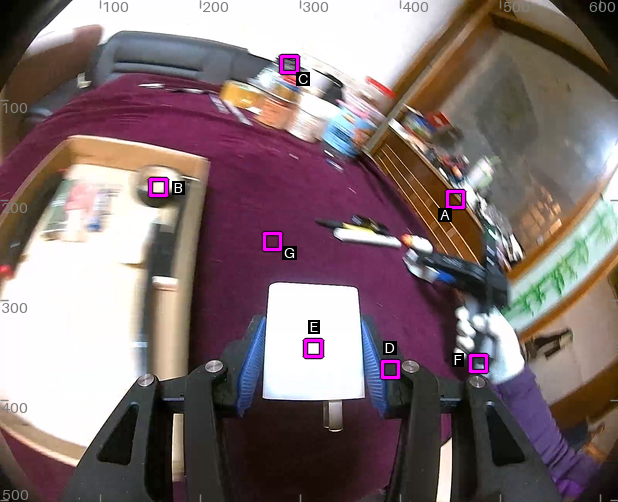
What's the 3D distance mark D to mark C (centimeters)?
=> ~170.7 cm
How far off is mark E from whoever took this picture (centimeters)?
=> ~9.9 cm
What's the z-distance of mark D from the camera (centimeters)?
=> ~7.7 cm
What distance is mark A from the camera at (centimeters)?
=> ~92.2 cm
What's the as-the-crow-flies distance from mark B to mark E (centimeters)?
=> ~23.3 cm
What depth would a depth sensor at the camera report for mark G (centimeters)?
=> ~27.1 cm
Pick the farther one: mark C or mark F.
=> mark C
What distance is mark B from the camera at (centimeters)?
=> ~21.3 cm
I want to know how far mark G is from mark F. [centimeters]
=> ~31.3 cm
